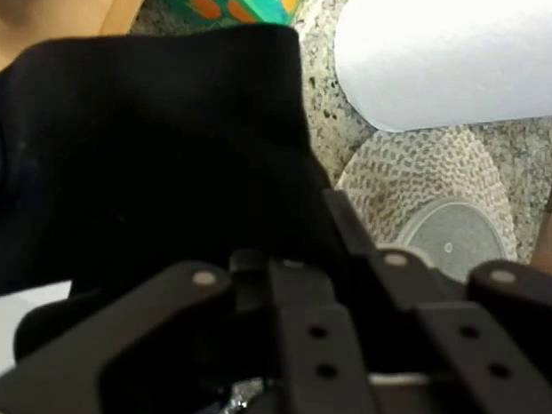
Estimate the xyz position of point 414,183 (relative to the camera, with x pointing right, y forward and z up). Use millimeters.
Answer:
(148, 730, 26)

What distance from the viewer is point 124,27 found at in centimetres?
56.4

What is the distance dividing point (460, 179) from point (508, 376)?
71.9 centimetres

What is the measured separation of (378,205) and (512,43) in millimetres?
221

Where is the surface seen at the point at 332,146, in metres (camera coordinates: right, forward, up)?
(0.053, 0.644, 0.060)

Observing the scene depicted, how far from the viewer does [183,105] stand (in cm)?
14.7

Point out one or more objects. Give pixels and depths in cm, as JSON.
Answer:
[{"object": "held sock", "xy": [147, 146], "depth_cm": 14.7}]

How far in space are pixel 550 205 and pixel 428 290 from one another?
1.592 m

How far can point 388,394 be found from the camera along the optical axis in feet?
0.326

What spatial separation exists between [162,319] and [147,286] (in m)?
0.011

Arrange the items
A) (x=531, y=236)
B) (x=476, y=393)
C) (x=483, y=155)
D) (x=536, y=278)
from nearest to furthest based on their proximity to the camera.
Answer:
(x=476, y=393) < (x=536, y=278) < (x=483, y=155) < (x=531, y=236)

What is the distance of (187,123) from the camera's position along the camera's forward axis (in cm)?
14.6

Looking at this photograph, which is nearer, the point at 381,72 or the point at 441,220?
the point at 381,72

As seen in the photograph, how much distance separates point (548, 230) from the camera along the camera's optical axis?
5.080 ft

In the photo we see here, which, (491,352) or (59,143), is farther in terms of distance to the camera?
(59,143)

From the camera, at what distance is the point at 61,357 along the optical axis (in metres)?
0.098

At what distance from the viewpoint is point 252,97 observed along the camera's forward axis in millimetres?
148

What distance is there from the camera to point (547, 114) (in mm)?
576
